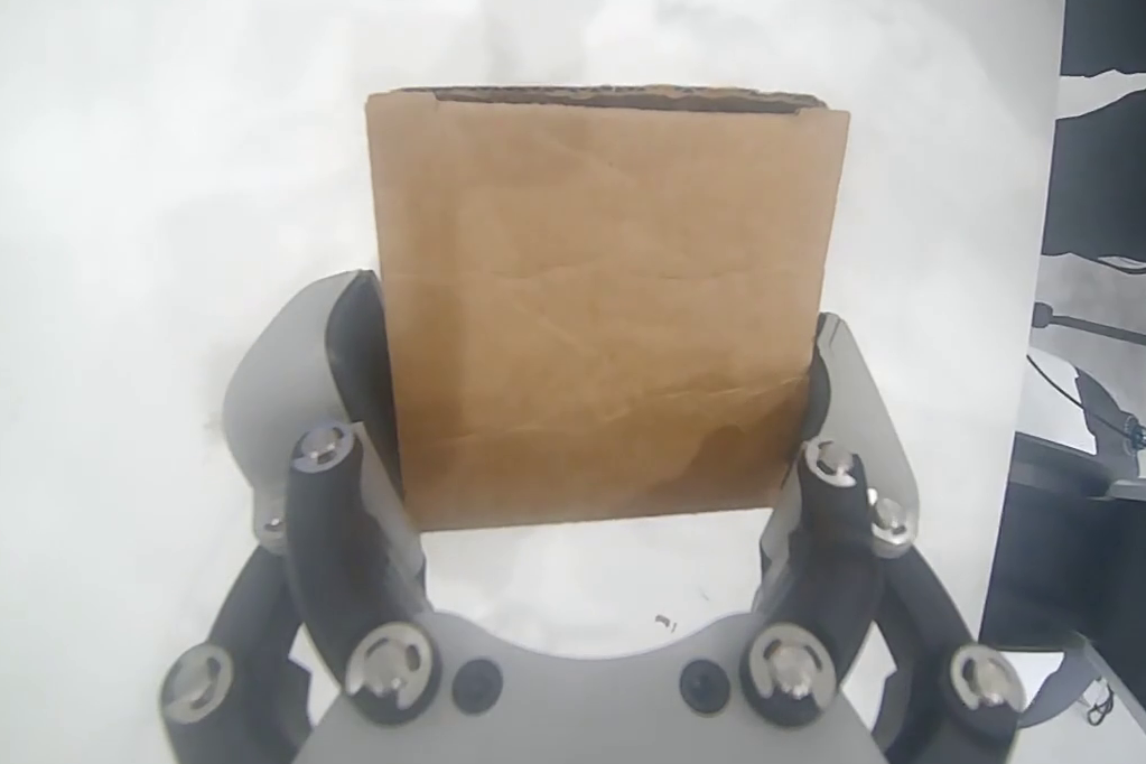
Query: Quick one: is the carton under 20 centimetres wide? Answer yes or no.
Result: yes
